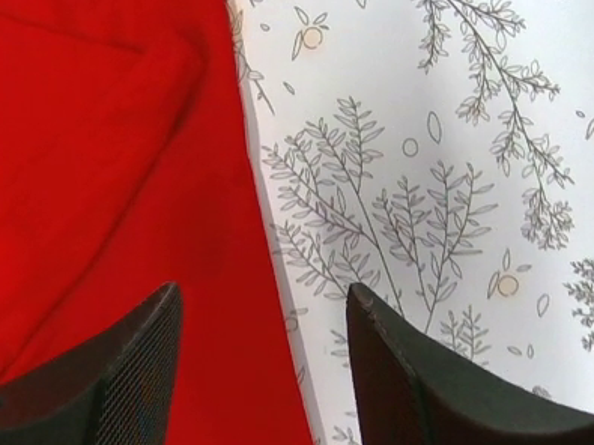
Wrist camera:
[request] What's the straight distance from the surface at column 74, row 139 over to the surface at column 0, row 379?
[reply] 4.0 inches
[request] How far is the surface at column 321, row 409 located from the surface at column 62, row 334?
[reply] 4.3 inches
[request] Depth reading at the surface at column 74, row 139?
[reply] 8.9 inches
[request] Please tell me the depth of the surface at column 62, row 334 as seen from the camera.
[reply] 9.2 inches
[request] Could you work out the distance between the surface at column 504, row 12 and the surface at column 134, row 51?
[reply] 5.4 inches
[request] At what distance from the camera does the surface at column 0, row 379 appear?
[reply] 9.2 inches
